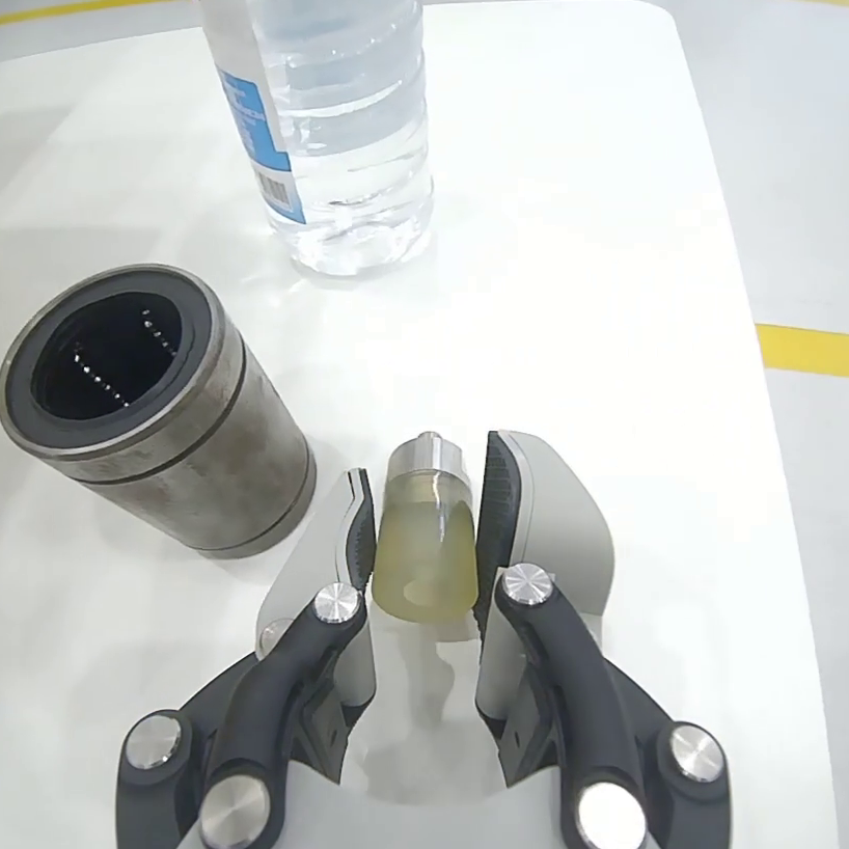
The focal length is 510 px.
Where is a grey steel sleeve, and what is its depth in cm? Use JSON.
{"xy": [186, 423], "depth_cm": 10.9}
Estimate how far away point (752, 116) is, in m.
1.203
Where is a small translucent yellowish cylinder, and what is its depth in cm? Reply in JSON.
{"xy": [423, 559], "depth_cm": 10.4}
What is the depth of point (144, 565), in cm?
16.1
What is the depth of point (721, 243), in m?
0.199
